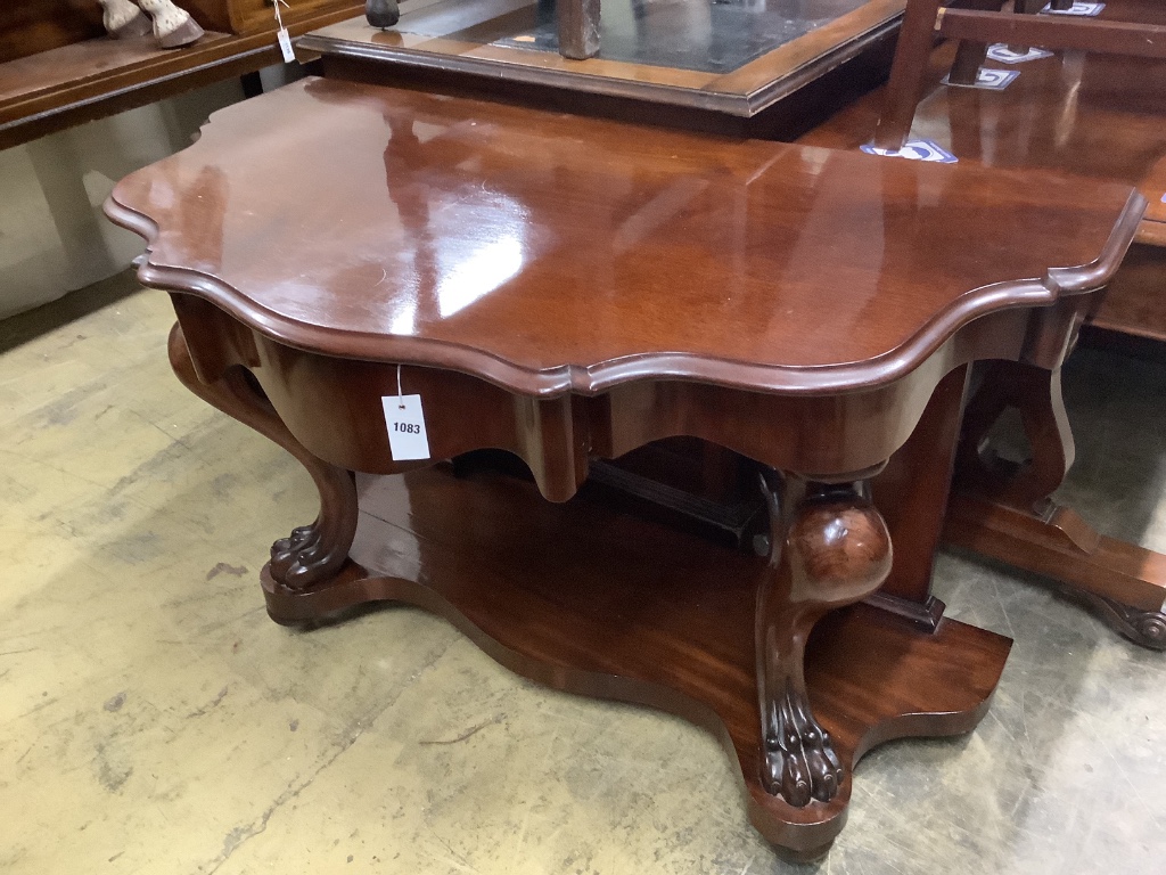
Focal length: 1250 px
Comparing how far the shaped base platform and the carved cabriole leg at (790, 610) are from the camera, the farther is the shaped base platform.
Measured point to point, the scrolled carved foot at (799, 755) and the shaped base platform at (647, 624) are 1.1 feet apart.
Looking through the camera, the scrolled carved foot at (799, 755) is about 5.4 feet away.
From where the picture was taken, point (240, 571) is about 7.1 feet away.
